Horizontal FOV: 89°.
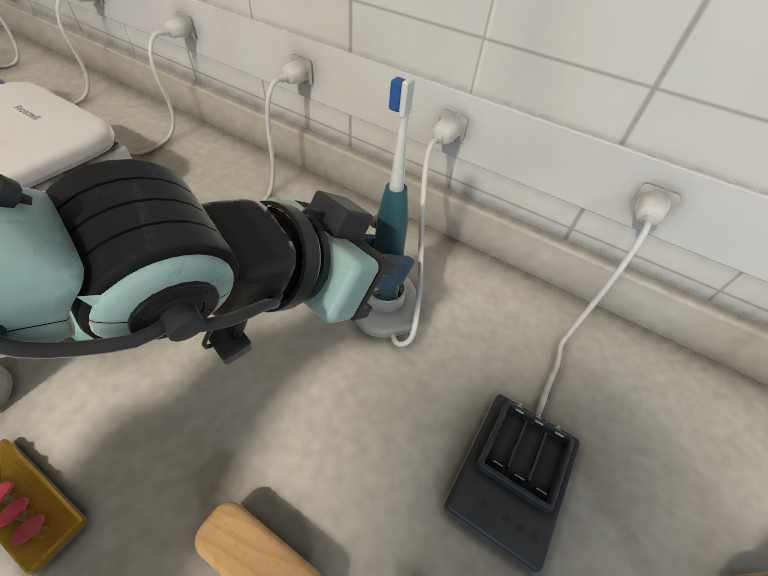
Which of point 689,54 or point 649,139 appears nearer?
point 689,54

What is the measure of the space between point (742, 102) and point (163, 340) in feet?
1.753

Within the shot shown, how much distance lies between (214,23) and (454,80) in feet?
1.151

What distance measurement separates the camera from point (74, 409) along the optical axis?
0.342m

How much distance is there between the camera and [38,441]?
0.324 meters

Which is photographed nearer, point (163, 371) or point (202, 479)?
point (202, 479)

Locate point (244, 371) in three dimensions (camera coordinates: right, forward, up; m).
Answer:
(-0.135, 0.376, -0.081)

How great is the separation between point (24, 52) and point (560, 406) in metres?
1.122

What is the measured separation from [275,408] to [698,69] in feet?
1.434

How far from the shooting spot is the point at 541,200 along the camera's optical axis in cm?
42.7

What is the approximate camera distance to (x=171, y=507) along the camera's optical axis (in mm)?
301

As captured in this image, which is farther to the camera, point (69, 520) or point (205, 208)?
point (69, 520)

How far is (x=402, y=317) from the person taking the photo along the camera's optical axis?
1.352ft

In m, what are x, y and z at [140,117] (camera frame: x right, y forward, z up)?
(-0.405, 0.647, 0.284)

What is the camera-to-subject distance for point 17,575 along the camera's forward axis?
0.269 m

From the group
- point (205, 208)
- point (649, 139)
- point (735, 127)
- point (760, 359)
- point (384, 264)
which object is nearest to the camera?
point (205, 208)

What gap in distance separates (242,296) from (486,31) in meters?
0.325

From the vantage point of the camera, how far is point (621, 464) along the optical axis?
346mm

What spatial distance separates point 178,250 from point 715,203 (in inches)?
16.36

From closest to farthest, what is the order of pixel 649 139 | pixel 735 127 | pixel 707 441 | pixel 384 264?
pixel 384 264 → pixel 735 127 → pixel 649 139 → pixel 707 441

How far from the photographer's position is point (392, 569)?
0.939 ft

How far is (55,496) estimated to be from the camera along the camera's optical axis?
0.952 ft

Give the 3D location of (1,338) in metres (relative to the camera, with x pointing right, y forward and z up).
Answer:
(-0.127, 0.129, -0.017)
